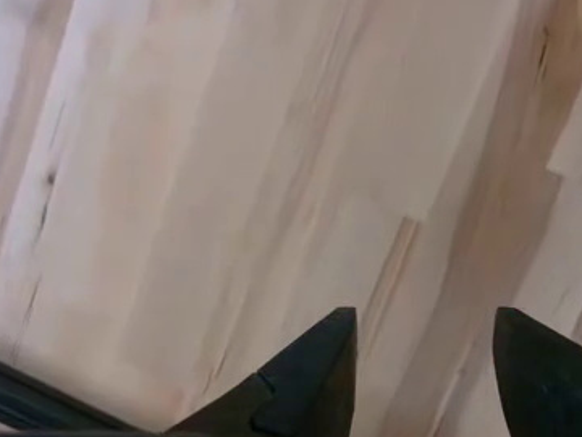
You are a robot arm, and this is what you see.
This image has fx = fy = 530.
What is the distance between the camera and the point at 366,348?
10.7 inches

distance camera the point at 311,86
10.8 inches

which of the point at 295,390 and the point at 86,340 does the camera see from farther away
the point at 86,340

